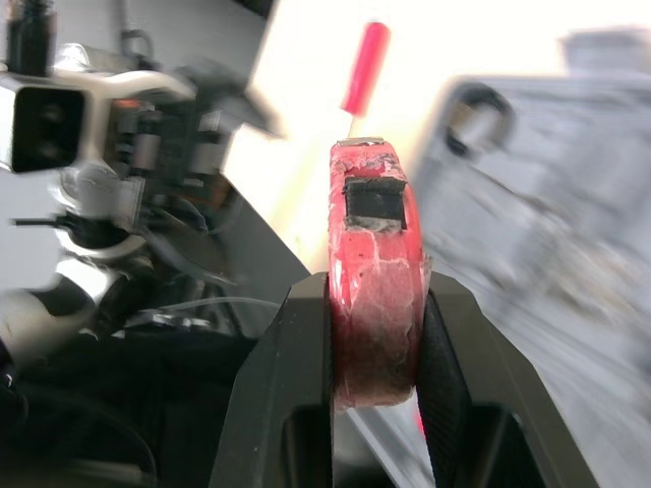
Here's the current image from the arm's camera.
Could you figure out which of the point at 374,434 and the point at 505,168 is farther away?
the point at 374,434
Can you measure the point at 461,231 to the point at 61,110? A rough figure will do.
227 millimetres
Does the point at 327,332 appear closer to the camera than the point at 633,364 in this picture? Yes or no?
yes
